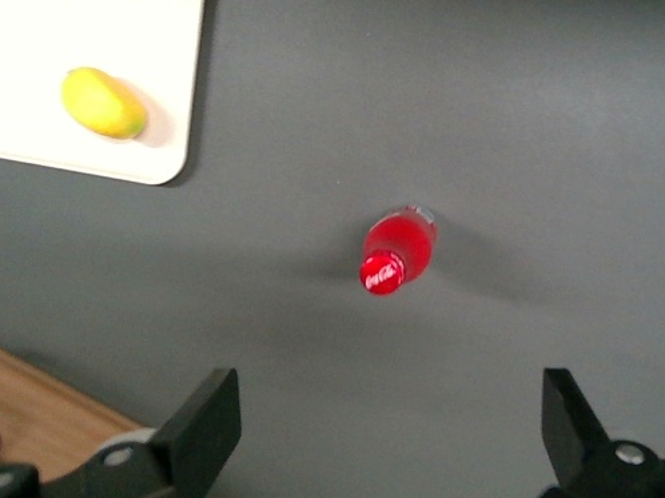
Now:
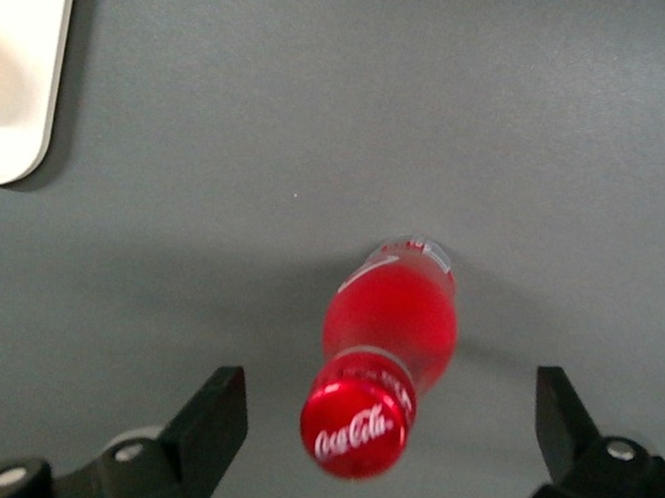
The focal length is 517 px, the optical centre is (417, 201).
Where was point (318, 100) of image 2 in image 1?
[349, 123]
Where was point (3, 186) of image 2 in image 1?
[159, 185]
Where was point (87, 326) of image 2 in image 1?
[213, 268]
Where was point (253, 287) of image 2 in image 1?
[314, 240]
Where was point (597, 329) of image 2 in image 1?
[527, 257]
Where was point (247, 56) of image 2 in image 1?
[304, 97]
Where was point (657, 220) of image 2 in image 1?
[562, 188]
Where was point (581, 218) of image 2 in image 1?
[514, 188]
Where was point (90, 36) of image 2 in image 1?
[206, 89]
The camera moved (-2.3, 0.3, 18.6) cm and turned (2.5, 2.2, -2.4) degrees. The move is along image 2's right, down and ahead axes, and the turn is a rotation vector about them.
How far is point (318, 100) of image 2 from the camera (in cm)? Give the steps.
Match in image 1: (349, 123)
Lens distortion: small
Without the rotation = (349, 123) rotated by (-2.5, -2.2, 2.4) degrees = (332, 142)
Disparity in y = 142 - 100 = 42 px
Pixels from centre = 142 - 201 = -59 px
Depth = (focal length * move down - pixels from centre * move ahead) / disparity = (517 * 0.3 - (-59) * 18.6) / 42 = (155.1 - (-1097.4)) / 42 = 1252.5 / 42 = 29.8 cm
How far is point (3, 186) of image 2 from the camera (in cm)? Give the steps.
Match in image 1: (159, 185)
Lens distortion: small
Without the rotation = (159, 185) rotated by (-2.5, -2.2, 2.4) degrees = (134, 196)
Disparity in x = 134 - 3 = 131 px
Pixels from centre = 134 - 417 = -283 px
Depth = (focal length * move right - pixels from centre * move ahead) / disparity = (517 * (-2.3) - (-283) * 18.6) / 131 = (-1189.1 - (-5263.8)) / 131 = 4074.7 / 131 = 31.1 cm
